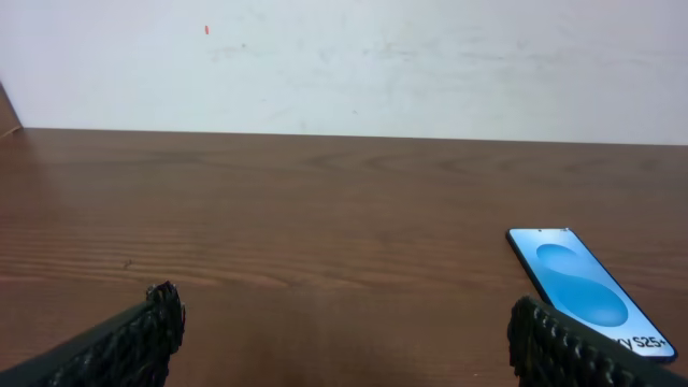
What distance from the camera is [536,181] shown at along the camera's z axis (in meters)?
0.502

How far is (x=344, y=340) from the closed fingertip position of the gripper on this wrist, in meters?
0.197

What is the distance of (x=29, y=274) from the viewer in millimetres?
323

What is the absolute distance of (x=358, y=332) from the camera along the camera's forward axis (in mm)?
281

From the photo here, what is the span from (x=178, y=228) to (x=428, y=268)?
0.273 m

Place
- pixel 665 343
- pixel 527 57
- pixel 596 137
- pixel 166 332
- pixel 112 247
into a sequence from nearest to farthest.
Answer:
pixel 166 332
pixel 665 343
pixel 112 247
pixel 527 57
pixel 596 137

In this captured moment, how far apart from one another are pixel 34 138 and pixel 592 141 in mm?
968

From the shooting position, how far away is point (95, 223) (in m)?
0.392

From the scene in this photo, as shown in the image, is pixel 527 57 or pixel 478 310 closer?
pixel 478 310

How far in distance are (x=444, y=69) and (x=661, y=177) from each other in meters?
0.364

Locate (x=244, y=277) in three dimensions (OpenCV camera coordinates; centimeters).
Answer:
(-9.6, 7.9, 32.7)

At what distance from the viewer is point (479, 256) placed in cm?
36.1

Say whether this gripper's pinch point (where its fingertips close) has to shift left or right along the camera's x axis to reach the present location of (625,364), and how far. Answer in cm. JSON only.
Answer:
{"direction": "right", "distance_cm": 5.0}

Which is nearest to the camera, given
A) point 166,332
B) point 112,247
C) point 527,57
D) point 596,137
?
point 166,332

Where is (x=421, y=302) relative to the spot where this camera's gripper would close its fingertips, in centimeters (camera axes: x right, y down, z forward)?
(6.7, 6.2, 21.3)

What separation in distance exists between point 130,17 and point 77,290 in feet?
1.395

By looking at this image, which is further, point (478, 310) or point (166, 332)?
point (478, 310)

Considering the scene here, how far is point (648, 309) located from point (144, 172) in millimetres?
601

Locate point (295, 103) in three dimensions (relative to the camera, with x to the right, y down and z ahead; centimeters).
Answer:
(-8.7, -15.2, 59.1)

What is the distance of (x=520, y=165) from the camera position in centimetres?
54.4

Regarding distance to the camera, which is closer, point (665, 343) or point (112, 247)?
point (665, 343)

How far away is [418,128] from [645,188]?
1.115 ft

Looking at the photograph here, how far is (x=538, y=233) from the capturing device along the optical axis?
15.04 inches

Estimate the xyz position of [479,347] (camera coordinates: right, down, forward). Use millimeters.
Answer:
(104, 120, 271)

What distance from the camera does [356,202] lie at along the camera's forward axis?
1.450ft

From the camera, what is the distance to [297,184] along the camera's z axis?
474mm

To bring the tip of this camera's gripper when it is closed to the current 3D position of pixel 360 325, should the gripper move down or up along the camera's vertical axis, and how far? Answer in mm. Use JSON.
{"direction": "down", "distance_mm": 74}
